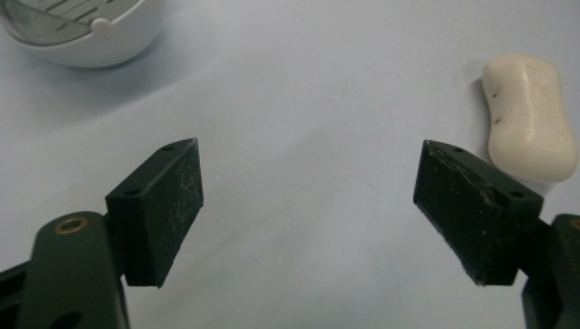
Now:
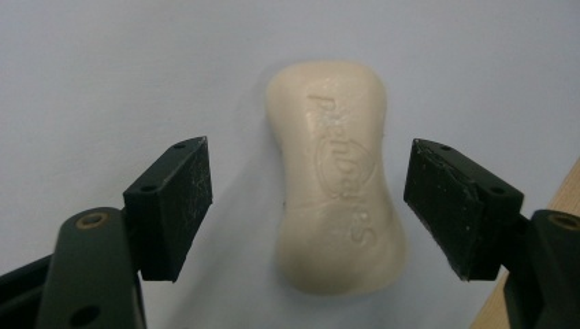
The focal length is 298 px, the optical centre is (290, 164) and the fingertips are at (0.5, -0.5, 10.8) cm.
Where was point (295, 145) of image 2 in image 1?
[516, 86]
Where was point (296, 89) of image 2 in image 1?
[517, 61]
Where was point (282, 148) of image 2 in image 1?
[497, 92]
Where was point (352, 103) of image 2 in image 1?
[550, 75]
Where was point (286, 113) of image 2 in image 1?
[508, 71]
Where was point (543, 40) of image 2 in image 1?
out of view
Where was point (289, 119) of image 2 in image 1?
[512, 74]
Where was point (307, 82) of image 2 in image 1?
[523, 59]
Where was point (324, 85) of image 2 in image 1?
[534, 63]
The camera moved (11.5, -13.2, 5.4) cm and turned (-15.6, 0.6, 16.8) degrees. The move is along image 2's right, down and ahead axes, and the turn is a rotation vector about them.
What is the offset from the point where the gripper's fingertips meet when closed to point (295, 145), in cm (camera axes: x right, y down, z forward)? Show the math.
Match in image 1: (516, 86)
Lens distortion: small
With the camera's turn undone = (516, 86) rotated by (15.6, -0.6, -16.8) degrees = (496, -83)
Shift in y = -83 - 145 = -228 px
Pixels from centre = -83 - 164 = -247 px
Depth = (focal length * move down - pixels from centre * move ahead) / shift = (298 * (-13.2) - (-247) * 5.4) / (-228) = (-3933.6 - (-1333.8)) / (-228) = -2599.8 / (-228) = 11.4 cm
Right of the camera = (x - centre x) * depth / focal length = (295 - 290) * 11.4 / 298 = 0.2 cm
Down from the camera = (y - centre y) * depth / focal length = (145 - 164) * 11.4 / 298 = -0.7 cm
From the fingertips = (right, down, depth) - fingertips = (0.2, -0.7, 11.4) - (0.5, -0.5, 10.8) = (-0.3, -0.2, 0.6) cm
Between the fingers? maybe
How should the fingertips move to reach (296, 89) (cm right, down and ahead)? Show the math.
Match in image 1: (517, 61)
Lens distortion: small
With the camera's turn undone = (517, 61) rotated by (15.6, -0.6, -16.8) degrees = (494, -117)
Shift in y = -117 - 89 = -206 px
Pixels from centre = -117 - 164 = -281 px
Depth = (focal length * move down - pixels from centre * move ahead) / shift = (298 * (-13.2) - (-281) * 5.4) / (-206) = (-3933.6 - (-1517.4)) / (-206) = -2416.2 / (-206) = 11.7 cm
Right of the camera = (x - centre x) * depth / focal length = (296 - 290) * 11.7 / 298 = 0.2 cm
Down from the camera = (y - centre y) * depth / focal length = (89 - 164) * 11.7 / 298 = -2.9 cm
From the fingertips = (right, down, depth) - fingertips = (0.2, -2.9, 11.7) - (0.5, -0.5, 10.8) = (-0.3, -2.4, 0.9) cm
Between the fingers? no
